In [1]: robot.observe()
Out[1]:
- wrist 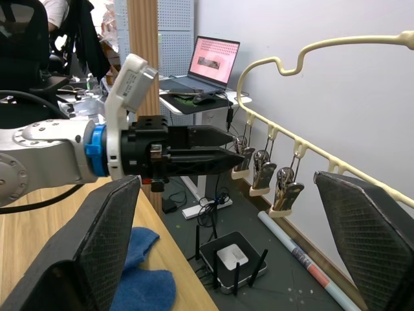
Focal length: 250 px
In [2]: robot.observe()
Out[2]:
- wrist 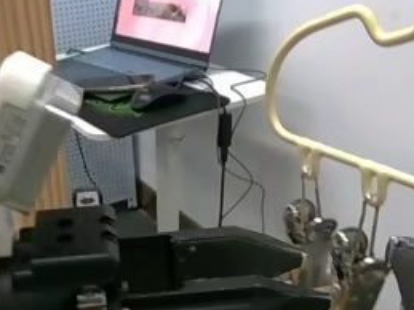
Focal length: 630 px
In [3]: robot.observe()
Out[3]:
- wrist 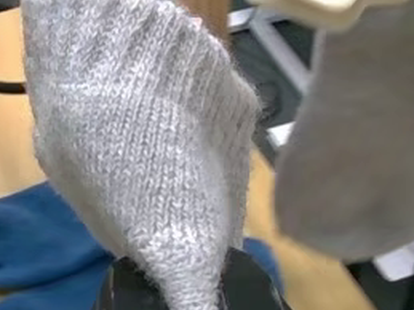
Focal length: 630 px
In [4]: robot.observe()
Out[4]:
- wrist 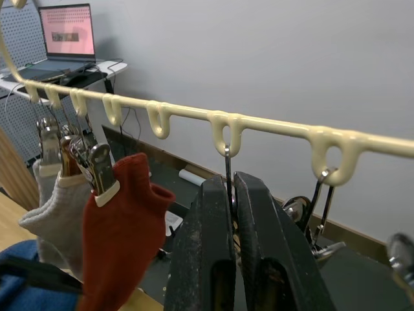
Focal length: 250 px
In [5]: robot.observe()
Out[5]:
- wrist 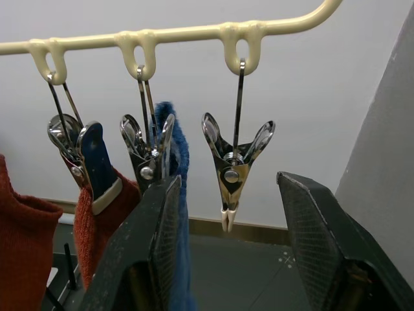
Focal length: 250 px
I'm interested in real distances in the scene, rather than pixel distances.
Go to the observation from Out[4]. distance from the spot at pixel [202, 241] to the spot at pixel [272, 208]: 2 cm
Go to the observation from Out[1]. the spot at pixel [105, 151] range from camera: 23 cm
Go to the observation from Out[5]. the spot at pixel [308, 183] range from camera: 8 cm
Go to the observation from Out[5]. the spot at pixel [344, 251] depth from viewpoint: 6 cm
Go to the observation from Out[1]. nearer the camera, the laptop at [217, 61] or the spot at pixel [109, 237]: the spot at pixel [109, 237]
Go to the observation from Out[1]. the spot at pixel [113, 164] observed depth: 22 cm
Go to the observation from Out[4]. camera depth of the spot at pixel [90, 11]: 112 cm
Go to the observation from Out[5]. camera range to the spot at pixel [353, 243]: 6 cm
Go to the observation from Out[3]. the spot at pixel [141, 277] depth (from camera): 8 cm
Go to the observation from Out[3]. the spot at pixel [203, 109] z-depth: 9 cm
